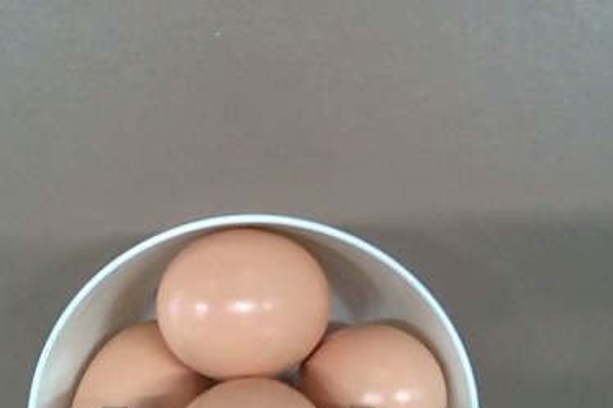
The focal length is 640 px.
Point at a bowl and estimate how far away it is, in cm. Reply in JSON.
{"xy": [371, 287], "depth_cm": 18.9}
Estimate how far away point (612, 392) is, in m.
0.218
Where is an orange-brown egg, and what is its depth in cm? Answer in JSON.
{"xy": [376, 369], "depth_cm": 16.9}
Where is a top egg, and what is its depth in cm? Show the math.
Position in the image: (245, 295)
Edge pixels: (156, 308), (329, 296)
Span in pixels = √((329 − 156)² + (308 − 296)²) = 173 px
Actual span ≈ 4.7 cm
Depth = focal length × actual span ÷ span in pixels = 640 × 4.7 ÷ 173 = 17.4 cm
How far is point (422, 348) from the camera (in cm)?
17.7
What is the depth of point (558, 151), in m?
0.205
